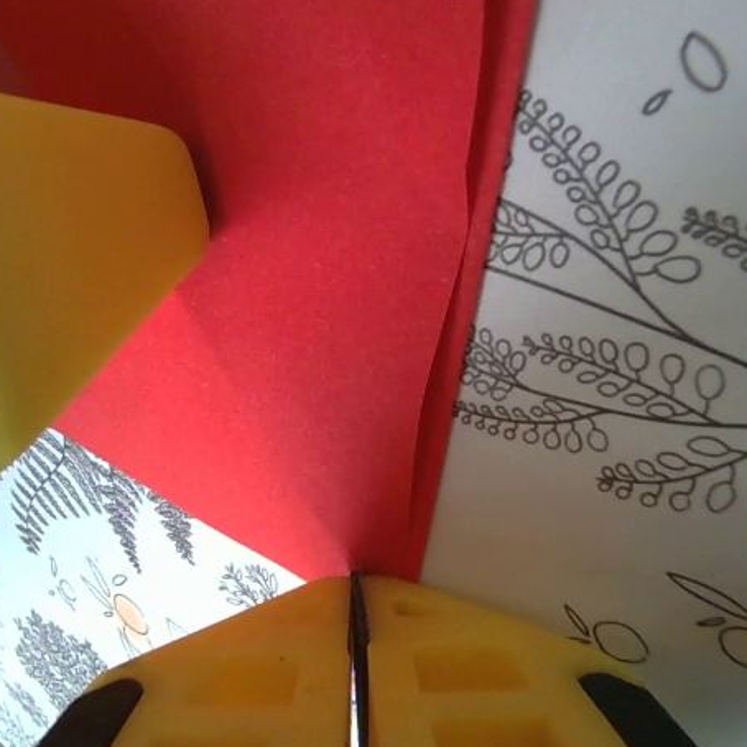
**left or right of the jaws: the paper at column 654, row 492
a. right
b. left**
a.

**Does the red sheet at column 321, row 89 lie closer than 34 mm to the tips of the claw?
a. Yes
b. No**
b.

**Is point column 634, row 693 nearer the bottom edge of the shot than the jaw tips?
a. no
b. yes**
b.

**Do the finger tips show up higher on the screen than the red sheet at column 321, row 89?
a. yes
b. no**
b.

